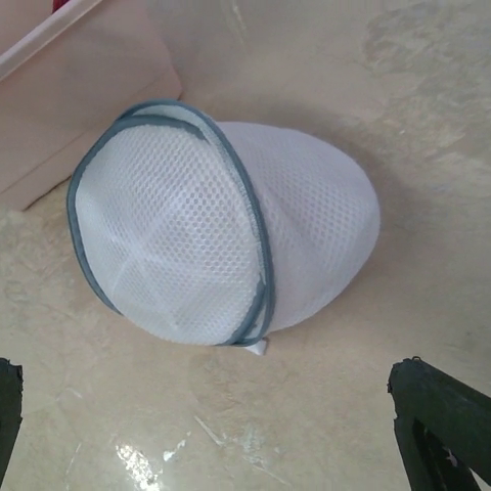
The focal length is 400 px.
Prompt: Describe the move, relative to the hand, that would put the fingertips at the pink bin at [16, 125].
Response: Left: 7.1 inches, up: 0.3 inches, forward: 12.3 inches.

